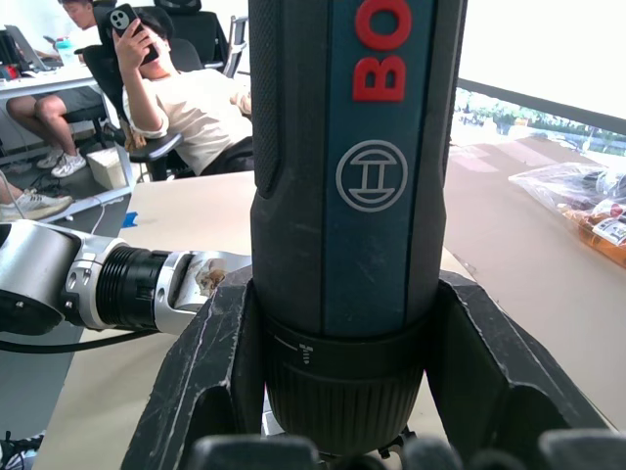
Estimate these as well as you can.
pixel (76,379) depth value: 306 mm
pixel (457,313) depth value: 71 mm
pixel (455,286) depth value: 76 mm
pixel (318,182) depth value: 62 mm
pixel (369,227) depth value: 64 mm
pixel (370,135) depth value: 60 mm
